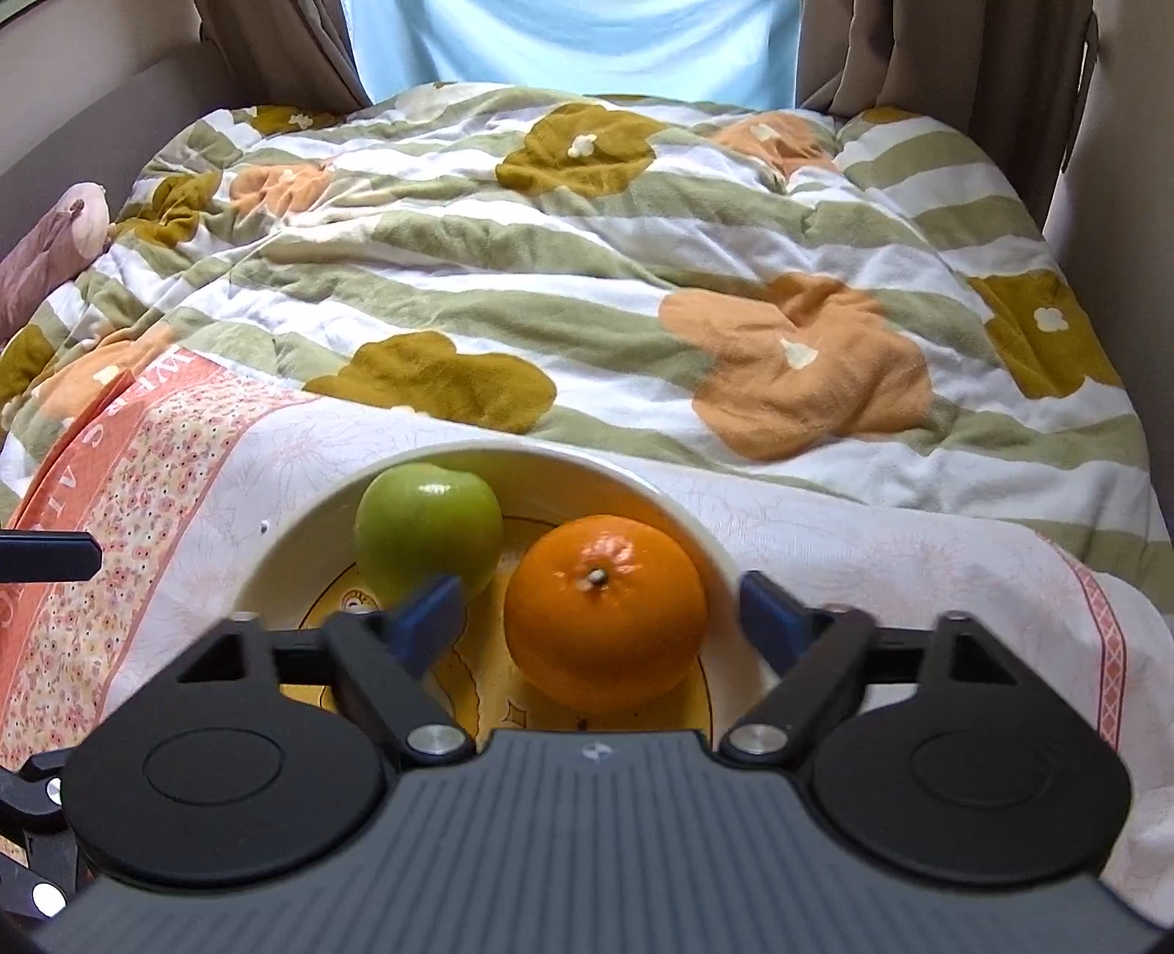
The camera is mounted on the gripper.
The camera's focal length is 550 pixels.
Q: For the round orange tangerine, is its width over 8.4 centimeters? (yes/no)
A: no
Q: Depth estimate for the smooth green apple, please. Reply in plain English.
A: The smooth green apple sits 16.9 centimeters from the camera.
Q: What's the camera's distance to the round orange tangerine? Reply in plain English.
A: The round orange tangerine lies at roughly 14.4 centimeters from the camera.
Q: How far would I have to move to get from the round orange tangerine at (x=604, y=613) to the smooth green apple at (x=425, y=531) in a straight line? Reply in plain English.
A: A string stretched from the round orange tangerine to the smooth green apple would measure 6.5 centimeters.
